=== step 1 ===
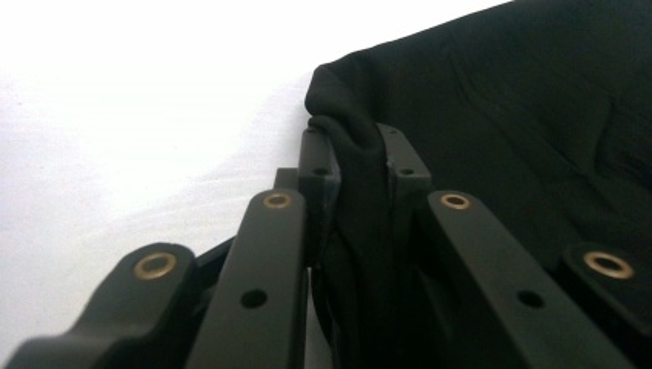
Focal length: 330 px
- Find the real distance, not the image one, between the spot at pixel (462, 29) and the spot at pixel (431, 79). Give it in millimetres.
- 31 mm
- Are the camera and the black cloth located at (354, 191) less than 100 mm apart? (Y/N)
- Y
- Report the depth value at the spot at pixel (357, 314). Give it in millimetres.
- 78 mm
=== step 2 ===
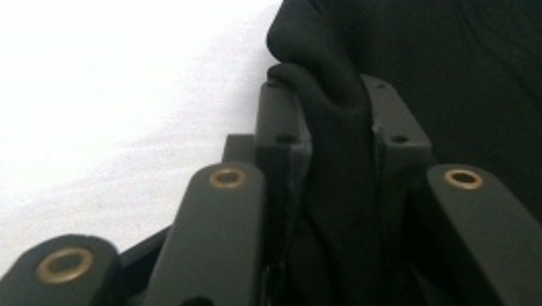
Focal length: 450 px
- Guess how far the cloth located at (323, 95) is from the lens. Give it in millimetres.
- 93 mm
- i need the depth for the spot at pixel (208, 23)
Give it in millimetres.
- 126 mm
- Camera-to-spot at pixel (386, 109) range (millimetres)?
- 90 mm
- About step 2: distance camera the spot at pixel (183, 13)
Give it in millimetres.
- 127 mm
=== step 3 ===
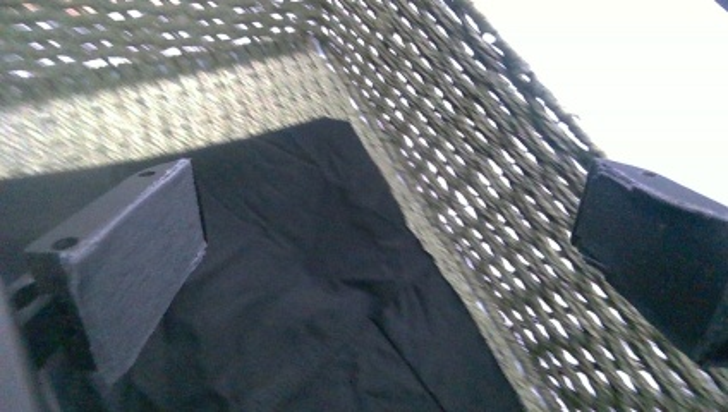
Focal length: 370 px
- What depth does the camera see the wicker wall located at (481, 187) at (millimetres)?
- 194 mm
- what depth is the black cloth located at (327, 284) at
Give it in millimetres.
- 190 mm
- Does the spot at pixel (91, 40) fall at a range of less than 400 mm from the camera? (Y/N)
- Y
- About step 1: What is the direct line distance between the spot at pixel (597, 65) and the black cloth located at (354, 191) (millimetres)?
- 127 mm
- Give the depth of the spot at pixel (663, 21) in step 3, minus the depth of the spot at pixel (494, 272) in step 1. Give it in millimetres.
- 416 mm
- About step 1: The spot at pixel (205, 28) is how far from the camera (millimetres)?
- 135 mm
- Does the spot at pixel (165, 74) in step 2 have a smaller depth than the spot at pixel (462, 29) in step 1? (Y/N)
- Y
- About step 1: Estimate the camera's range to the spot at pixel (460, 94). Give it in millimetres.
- 125 mm
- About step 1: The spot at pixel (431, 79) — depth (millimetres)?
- 126 mm
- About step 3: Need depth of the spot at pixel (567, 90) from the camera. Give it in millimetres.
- 352 mm
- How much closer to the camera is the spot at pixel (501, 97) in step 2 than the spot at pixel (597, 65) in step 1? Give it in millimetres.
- 26 mm
